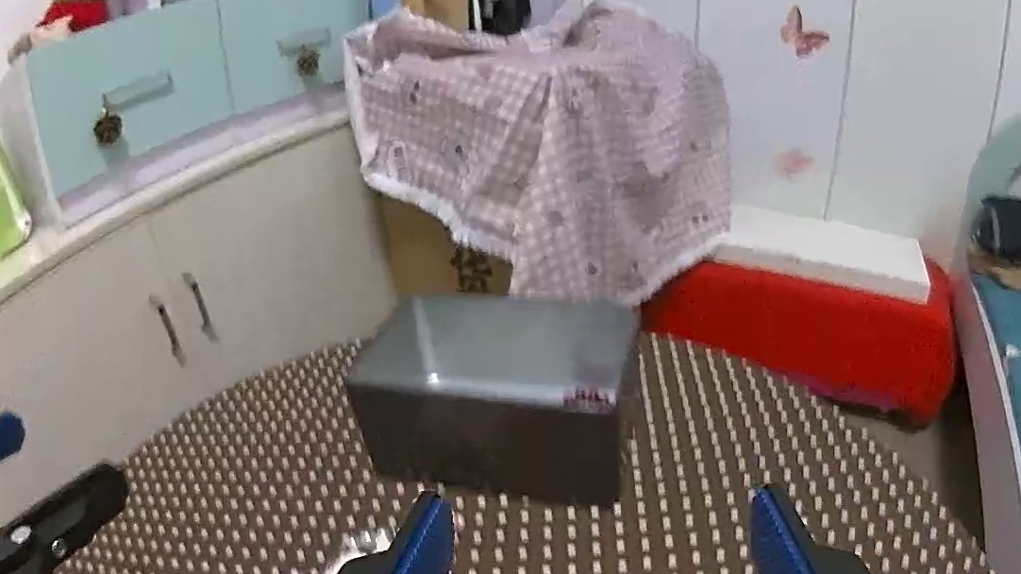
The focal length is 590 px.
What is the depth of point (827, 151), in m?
1.39
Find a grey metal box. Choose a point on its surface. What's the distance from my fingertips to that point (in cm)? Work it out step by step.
Where the fingertips would meet: pixel (598, 525), depth ≈ 12.9 cm
Grey metal box: pixel (503, 385), depth ≈ 27.4 cm
Ahead = object depth − fingertip depth = 27.4 − 12.9 = 14.5 cm
Right of the fingertips ≈ -4.4 cm
Down from the fingertips ≈ -2.6 cm
Straight-line distance = √(ahead² + right² + down²) = √(14.5² + (-4.4)² + (-2.6)²) = 15.4 cm
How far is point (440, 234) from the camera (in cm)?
110.8
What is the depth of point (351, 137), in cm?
101.2
